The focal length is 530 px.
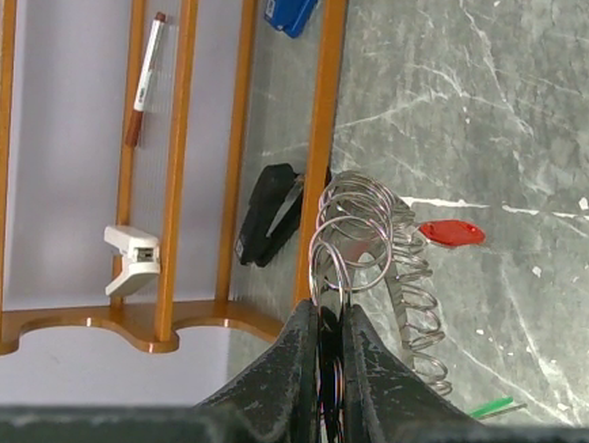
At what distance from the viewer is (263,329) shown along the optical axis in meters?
0.602

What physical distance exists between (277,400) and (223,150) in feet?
2.147

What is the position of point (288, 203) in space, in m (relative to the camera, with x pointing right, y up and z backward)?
(-0.006, 0.019, -0.581)

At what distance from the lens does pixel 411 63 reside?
0.488 metres

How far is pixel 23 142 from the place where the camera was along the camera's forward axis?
571 millimetres

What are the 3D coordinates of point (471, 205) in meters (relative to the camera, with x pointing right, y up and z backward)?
(0.146, 0.013, -0.429)

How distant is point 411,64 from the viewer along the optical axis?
0.488m

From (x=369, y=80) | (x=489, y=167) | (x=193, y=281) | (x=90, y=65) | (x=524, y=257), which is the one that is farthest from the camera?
(x=193, y=281)

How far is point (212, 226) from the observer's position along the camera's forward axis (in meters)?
0.723

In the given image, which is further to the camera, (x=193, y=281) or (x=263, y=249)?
(x=193, y=281)

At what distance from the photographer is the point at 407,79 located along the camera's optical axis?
49.1cm

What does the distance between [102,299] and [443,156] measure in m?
0.421

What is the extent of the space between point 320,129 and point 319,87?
4.3 cm

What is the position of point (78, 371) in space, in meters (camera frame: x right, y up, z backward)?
(-0.253, -0.176, -0.634)

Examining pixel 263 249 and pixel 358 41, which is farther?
pixel 263 249

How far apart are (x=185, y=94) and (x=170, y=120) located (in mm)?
47

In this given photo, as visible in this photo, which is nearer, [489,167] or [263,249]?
[489,167]

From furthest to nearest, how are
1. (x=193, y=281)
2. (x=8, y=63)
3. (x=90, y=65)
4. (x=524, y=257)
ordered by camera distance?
1. (x=193, y=281)
2. (x=90, y=65)
3. (x=8, y=63)
4. (x=524, y=257)

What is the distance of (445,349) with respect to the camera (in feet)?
1.452

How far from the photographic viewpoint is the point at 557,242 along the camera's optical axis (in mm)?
369

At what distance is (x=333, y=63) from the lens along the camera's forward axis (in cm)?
55.8

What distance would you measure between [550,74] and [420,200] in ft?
0.489

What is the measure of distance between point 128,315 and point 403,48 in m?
0.398
